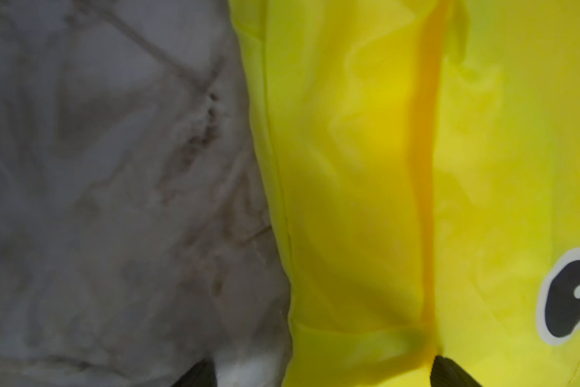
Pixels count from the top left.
Input: How far does the hand need to go straight ahead to be even with the cloth seen at 358,190?
Output: approximately 0.3 inches
Input: Which way and how far, horizontally and vertically, to line the fingers up with the cloth seen at 358,190?
Output: right: 0.4 inches / up: 2.5 inches
